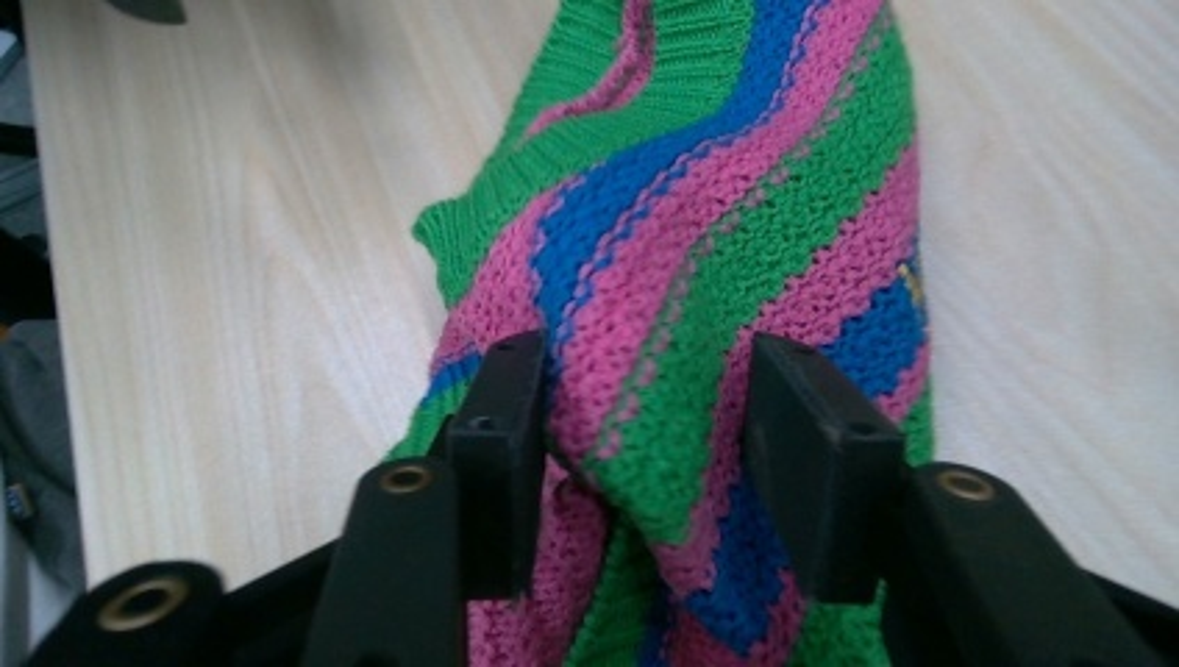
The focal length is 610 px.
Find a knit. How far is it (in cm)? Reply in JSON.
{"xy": [682, 215], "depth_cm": 10.8}
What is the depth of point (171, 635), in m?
0.049
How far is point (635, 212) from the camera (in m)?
0.123
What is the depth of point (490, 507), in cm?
7.0
